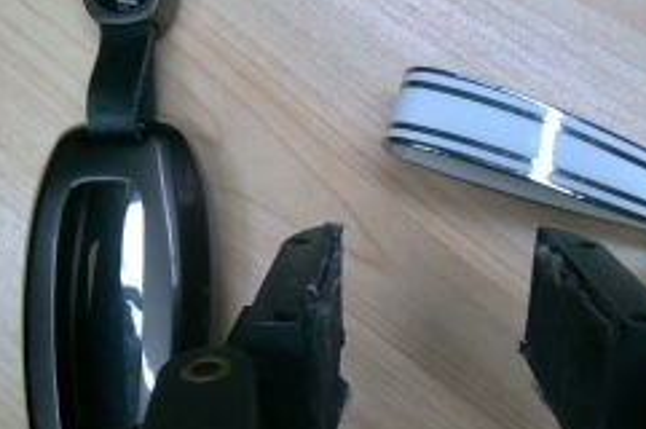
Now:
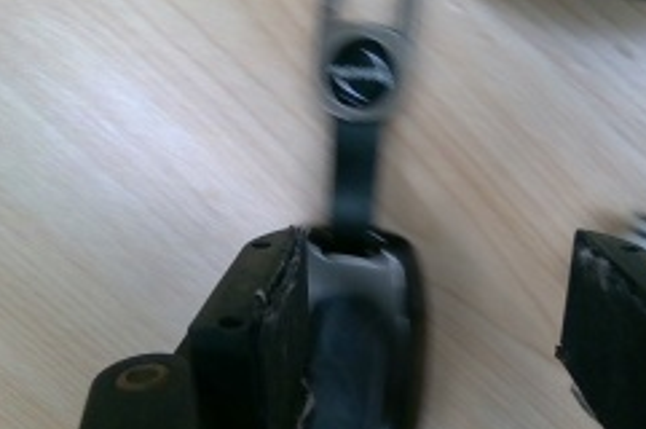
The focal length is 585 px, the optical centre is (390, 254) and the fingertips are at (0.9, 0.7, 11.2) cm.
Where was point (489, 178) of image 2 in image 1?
[269, 75]
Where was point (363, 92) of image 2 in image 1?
out of view
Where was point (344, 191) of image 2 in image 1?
[100, 86]
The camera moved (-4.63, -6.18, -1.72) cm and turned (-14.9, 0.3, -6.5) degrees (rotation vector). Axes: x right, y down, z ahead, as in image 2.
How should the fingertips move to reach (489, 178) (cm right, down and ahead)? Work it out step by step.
Same point in image 1: (269, 75)
Lens distortion: small
Without the rotation = (269, 75) rotated by (14.9, -0.3, 6.5) degrees = (283, -126)
Disparity in y = -126 - 178 = -304 px
Pixels from centre = -126 - 254 = -380 px
Depth = (focal length * move down - pixels from centre * move ahead) / disparity = (585 * (-6.18) - (-380) * (-1.72)) / (-304) = (-3615.3 - 653.6) / (-304) = -4268.9 / (-304) = 14.0 cm
Right of the camera = (x - centre x) * depth / focal length = (489 - 390) * 14.0 / 585 = 2.4 cm
Down from the camera = (y - centre y) * depth / focal length = (178 - 254) * 14.0 / 585 = -1.8 cm
Offset = (right, down, depth) - fingertips = (2.4, -1.8, 14.0) - (0.9, 0.7, 11.2) = (1.5, -2.5, 2.8) cm
Is that point where the fingertips would close? no
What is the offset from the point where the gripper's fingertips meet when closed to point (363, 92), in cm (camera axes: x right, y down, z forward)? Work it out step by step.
Same point in image 1: out of view, so can't triangulate
Depth by eye ~ 13.1 cm
Right of the camera = (x - centre x) * depth / focal length = (363 - 390) * 13.1 / 585 = -0.6 cm
Down from the camera = (y - centre y) * depth / focal length = (92 - 254) * 13.1 / 585 = -3.6 cm
Offset = (right, down, depth) - fingertips = (-0.6, -3.6, 13.1) - (0.9, 0.7, 11.2) = (-1.5, -4.3, 1.9) cm
Is that point where the fingertips would close? no
